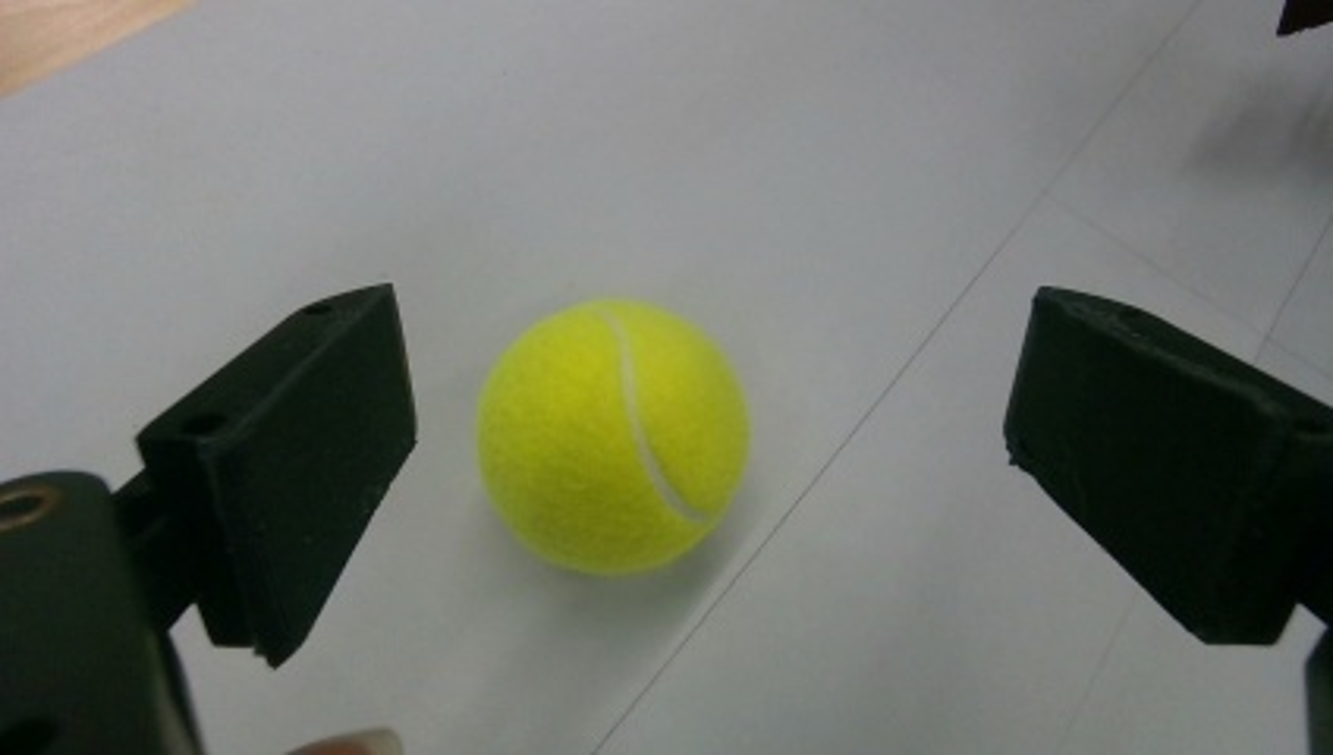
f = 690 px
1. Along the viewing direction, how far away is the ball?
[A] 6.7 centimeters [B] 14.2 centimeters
[B] 14.2 centimeters
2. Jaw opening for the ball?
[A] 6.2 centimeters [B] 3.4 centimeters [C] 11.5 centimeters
[A] 6.2 centimeters
